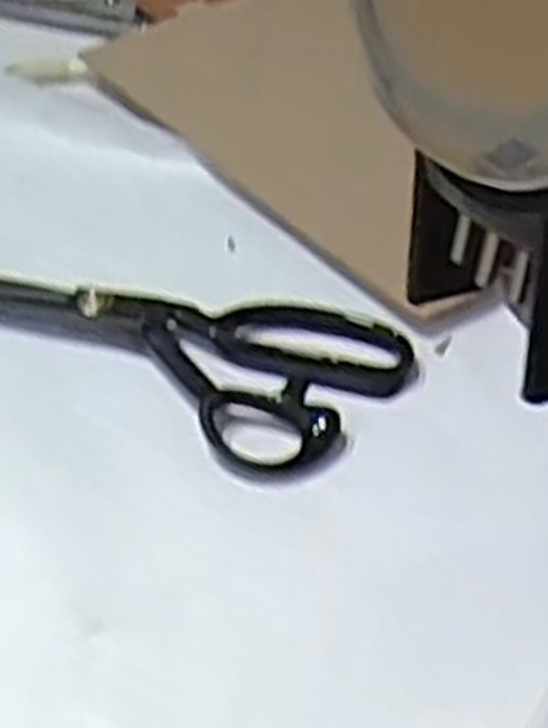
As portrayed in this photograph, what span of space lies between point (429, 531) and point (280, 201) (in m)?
0.218

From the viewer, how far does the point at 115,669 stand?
1.313 ft

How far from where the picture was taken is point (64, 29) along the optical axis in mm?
770

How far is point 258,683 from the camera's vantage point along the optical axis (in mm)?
391

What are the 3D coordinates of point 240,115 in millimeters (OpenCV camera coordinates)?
(-17, -123, 603)

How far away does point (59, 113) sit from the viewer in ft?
2.201

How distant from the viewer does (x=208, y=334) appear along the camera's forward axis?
1.690ft

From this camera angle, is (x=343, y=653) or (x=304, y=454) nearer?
(x=343, y=653)

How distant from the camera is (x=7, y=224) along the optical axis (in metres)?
0.637

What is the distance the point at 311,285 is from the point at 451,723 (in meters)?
0.244

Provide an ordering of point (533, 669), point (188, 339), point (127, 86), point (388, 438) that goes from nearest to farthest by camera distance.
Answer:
point (533, 669) → point (388, 438) → point (188, 339) → point (127, 86)

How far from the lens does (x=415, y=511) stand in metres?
0.431

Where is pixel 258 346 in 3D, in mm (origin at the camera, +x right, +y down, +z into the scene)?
(-6, -7, 510)

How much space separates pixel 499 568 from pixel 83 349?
0.684ft

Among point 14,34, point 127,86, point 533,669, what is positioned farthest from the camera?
point 14,34

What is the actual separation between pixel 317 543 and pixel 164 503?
6.4cm

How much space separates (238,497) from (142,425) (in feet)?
0.191

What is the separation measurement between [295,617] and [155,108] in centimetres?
34.4

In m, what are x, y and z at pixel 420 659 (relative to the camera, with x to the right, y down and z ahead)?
(0.047, 0.095, 0.386)

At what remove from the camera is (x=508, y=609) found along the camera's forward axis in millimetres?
395

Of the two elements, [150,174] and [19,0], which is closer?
[150,174]

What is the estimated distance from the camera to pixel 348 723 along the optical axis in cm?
37.4

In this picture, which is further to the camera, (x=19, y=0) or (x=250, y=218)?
(x=19, y=0)
